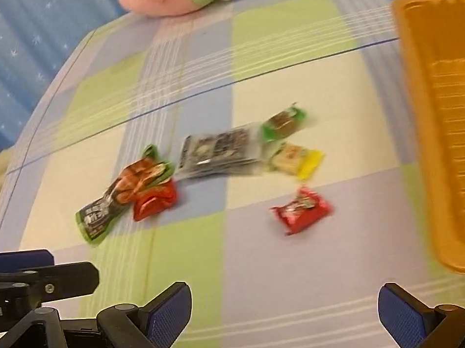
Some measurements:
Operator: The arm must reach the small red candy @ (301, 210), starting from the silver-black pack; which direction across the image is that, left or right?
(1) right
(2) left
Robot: 1
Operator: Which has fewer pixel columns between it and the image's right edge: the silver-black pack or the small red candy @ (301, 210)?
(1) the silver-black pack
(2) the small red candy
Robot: 2
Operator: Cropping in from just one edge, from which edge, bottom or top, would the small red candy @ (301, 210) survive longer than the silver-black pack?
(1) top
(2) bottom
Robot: 1
